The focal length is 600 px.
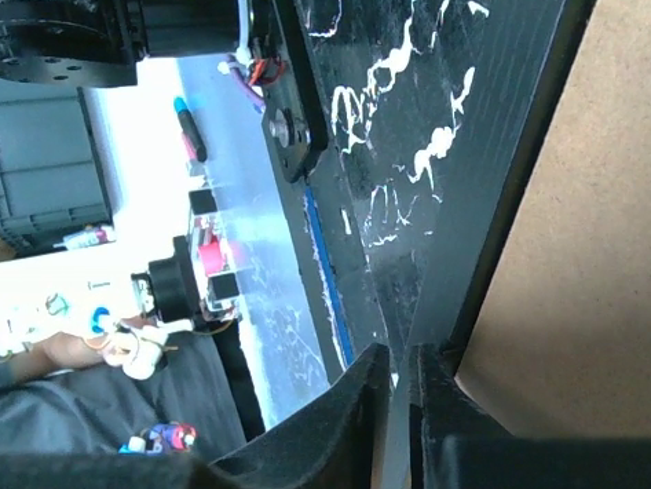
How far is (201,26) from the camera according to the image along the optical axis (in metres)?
0.308

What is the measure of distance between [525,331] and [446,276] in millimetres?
28

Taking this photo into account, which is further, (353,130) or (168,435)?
(168,435)

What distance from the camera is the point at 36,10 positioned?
265 millimetres

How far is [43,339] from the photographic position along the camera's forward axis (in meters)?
0.979

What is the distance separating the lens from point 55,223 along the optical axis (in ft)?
6.951

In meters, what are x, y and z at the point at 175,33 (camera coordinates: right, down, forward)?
(-0.069, -0.100, 0.307)

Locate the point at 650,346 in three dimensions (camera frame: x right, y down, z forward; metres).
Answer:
(0.050, 0.016, 0.084)

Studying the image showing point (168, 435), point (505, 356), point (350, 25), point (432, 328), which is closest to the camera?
point (505, 356)

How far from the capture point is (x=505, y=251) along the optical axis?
0.387ft

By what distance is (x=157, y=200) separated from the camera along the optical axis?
2154mm

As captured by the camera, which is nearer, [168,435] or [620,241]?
[620,241]

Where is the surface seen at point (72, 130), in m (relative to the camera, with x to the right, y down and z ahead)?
(-0.822, -0.373, 2.170)

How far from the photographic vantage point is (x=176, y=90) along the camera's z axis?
33.17 inches

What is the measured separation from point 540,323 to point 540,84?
0.046 metres

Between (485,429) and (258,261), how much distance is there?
465 millimetres

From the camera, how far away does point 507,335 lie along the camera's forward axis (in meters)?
0.124

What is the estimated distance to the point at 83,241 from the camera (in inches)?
85.90

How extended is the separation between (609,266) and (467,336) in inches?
2.21

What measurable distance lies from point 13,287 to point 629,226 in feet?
6.787

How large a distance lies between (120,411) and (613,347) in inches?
39.51

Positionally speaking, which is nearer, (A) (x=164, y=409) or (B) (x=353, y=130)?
(B) (x=353, y=130)

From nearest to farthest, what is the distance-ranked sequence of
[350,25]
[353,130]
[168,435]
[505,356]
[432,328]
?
[505,356], [432,328], [350,25], [353,130], [168,435]
